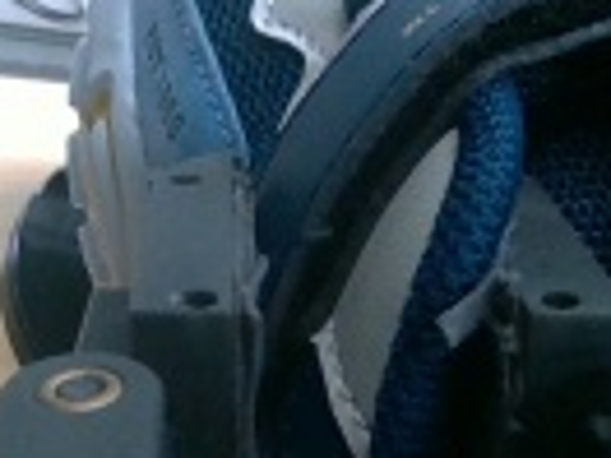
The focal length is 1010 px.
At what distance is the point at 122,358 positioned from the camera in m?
0.081

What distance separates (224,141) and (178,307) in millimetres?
40

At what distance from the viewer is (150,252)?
0.309 ft

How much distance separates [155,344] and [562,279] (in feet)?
0.116

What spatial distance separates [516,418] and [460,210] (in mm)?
19

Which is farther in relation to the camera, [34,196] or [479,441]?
[34,196]

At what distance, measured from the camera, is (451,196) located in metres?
0.092

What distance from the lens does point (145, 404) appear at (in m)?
0.075

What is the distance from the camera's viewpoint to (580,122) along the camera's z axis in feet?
0.409

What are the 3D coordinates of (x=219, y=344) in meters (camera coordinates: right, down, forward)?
(-0.007, 0.010, 0.085)

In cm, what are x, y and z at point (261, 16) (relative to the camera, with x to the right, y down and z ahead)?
(-0.6, -2.8, 13.5)

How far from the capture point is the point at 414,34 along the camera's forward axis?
0.093 metres

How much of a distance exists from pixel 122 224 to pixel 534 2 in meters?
0.084

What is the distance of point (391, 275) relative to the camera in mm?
93

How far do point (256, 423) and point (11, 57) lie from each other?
188.5cm

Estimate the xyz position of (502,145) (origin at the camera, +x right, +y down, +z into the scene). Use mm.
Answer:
(18, -8, 93)

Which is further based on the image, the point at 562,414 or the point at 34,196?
the point at 34,196

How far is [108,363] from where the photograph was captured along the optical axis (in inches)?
3.17

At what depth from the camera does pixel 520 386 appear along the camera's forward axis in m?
0.083

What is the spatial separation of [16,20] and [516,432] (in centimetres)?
204.2
